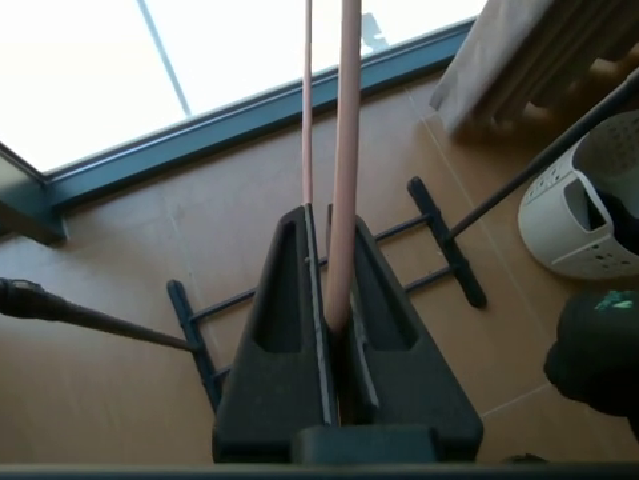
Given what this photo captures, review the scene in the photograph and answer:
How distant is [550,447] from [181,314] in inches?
39.02

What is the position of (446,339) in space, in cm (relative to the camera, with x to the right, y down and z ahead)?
(33.5, 26.3, 117.0)

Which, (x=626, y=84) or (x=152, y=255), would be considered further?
(x=152, y=255)

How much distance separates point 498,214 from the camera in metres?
1.288

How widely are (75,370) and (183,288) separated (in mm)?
357

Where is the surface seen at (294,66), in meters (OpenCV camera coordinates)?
(-0.080, -0.557, 1.377)

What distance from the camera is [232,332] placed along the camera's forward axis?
114.5 cm

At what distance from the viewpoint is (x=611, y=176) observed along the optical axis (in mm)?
1251

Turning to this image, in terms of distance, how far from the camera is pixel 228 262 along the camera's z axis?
47.58 inches

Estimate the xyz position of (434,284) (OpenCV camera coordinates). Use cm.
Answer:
(31.4, 12.3, 121.3)

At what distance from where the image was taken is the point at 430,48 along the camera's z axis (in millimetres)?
1417

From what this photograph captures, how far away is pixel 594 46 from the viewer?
1.073 meters

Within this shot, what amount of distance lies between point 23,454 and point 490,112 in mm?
1528

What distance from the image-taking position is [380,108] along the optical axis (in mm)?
1383

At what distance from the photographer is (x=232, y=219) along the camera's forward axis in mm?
1249

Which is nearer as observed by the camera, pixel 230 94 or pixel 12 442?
pixel 12 442

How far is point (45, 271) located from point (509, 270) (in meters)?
1.310

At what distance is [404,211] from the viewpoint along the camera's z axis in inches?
50.33

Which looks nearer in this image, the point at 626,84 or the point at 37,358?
the point at 626,84

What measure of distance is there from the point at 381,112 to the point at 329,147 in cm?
20.7

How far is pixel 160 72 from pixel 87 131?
0.304 meters

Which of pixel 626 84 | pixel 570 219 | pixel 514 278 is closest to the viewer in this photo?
pixel 626 84

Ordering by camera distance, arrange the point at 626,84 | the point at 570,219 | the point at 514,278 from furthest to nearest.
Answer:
the point at 514,278 > the point at 570,219 > the point at 626,84
